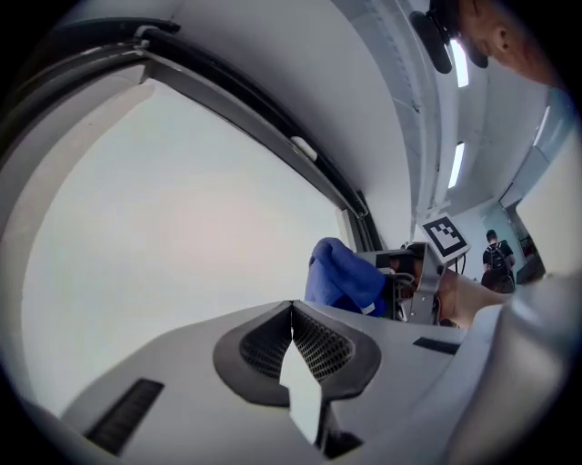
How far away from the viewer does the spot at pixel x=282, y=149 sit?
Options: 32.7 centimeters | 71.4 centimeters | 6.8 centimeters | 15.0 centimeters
32.7 centimeters
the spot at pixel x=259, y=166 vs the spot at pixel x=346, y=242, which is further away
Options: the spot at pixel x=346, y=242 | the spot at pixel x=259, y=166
the spot at pixel x=346, y=242
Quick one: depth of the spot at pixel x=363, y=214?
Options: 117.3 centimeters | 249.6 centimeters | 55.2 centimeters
55.2 centimeters
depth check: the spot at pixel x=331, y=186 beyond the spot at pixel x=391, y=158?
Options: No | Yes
No
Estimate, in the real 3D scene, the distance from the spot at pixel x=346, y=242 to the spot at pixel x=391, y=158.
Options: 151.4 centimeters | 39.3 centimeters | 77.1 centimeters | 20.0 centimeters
39.3 centimeters
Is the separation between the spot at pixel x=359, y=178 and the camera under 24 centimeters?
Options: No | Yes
No
